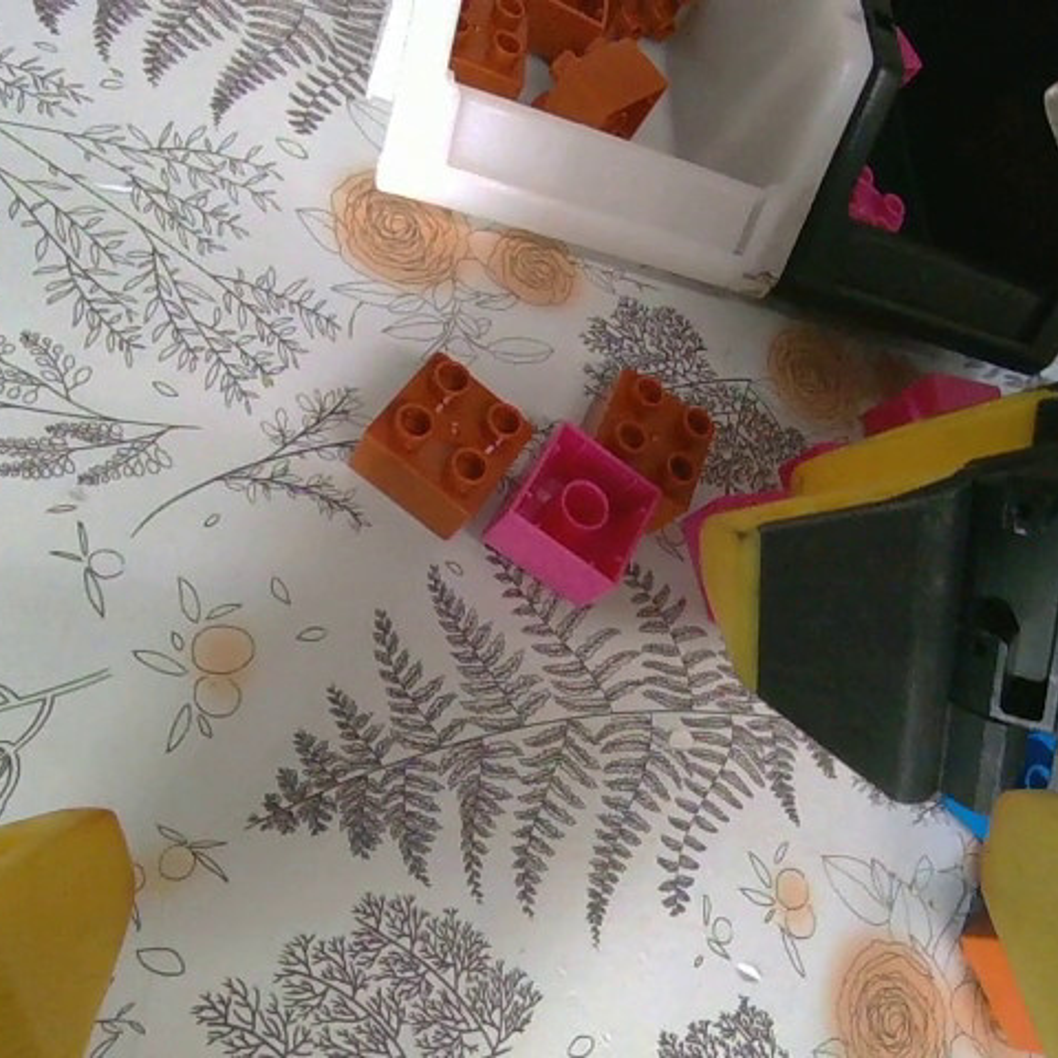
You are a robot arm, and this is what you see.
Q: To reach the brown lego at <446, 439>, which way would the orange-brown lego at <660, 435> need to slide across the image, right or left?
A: left
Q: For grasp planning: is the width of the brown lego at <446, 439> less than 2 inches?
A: yes
